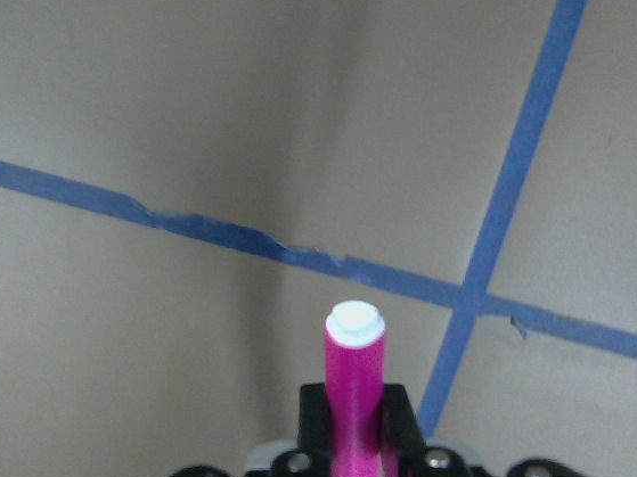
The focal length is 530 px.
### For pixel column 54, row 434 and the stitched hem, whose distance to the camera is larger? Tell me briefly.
I can't spot any stitched hem.

### Camera-to-pixel column 570, row 99 range? Answer in a sentence.
Along the camera's viewing axis, pixel column 570, row 99 is 18.7 centimetres out.

### Say which is more distant from the camera: pixel column 413, row 305 or the pink pen. Answer in a sentence.
Looking at pixel column 413, row 305 and the pink pen, the one further back is pixel column 413, row 305.

